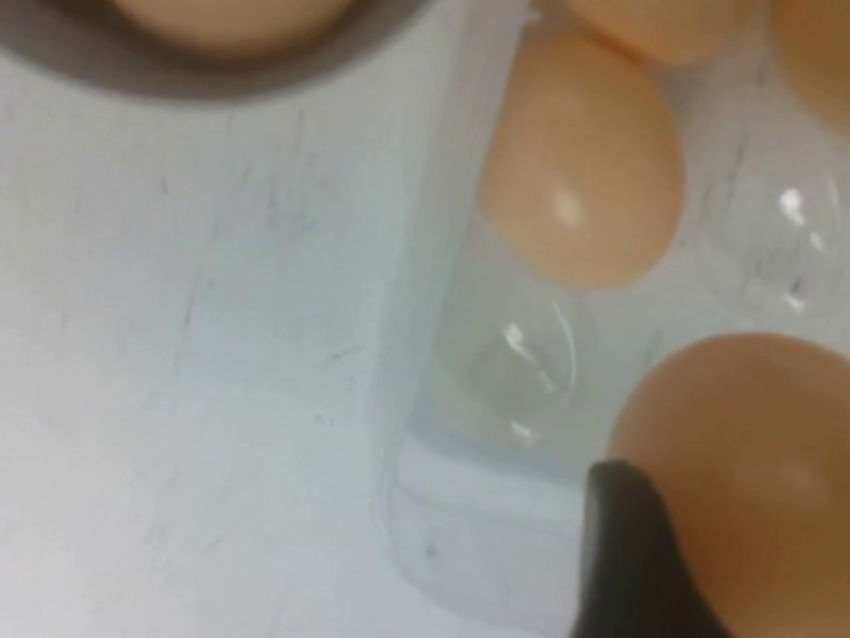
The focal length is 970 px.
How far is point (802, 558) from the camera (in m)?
0.125
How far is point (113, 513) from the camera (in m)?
0.249
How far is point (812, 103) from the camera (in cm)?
23.2
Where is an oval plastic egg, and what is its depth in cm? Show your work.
Pixel: (581, 187)
Edges: (558, 282), (620, 57)
Apparent span = √((620 - 558)² + (282 - 57)²) = 233 px
Actual span ≈ 5.1 cm
Depth = focal length × actual span / apparent span = 970 × 5.1 / 233 = 21.2 cm
